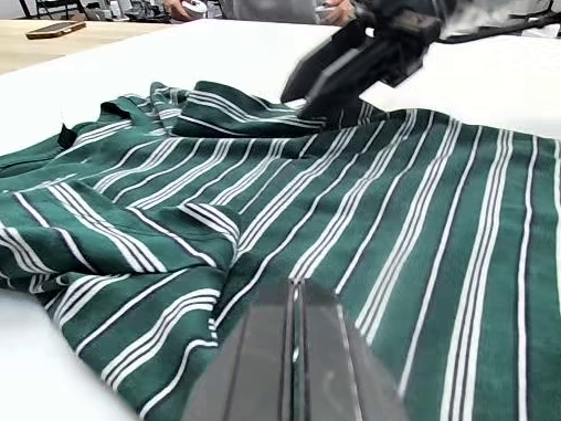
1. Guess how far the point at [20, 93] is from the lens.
About 16.4 in
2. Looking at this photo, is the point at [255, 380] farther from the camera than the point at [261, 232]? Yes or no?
No
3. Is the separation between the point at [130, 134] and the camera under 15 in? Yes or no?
Yes
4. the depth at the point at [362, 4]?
About 10.6 in
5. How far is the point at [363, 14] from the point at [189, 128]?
About 6.4 in
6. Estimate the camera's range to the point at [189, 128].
About 12.0 in
